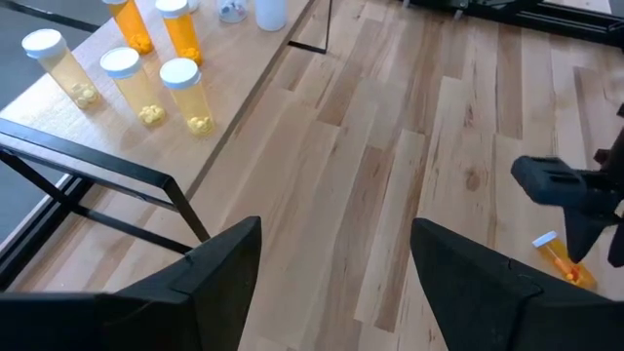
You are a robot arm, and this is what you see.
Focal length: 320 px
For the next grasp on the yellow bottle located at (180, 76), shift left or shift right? left
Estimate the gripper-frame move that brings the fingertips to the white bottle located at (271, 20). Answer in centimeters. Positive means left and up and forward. (6, 10, 28)
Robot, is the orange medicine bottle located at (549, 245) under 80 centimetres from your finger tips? Yes.
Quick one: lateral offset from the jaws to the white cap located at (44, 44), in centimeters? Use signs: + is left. 21
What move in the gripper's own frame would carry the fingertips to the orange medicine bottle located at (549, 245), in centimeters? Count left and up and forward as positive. (-28, -15, 24)
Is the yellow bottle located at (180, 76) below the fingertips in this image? No.
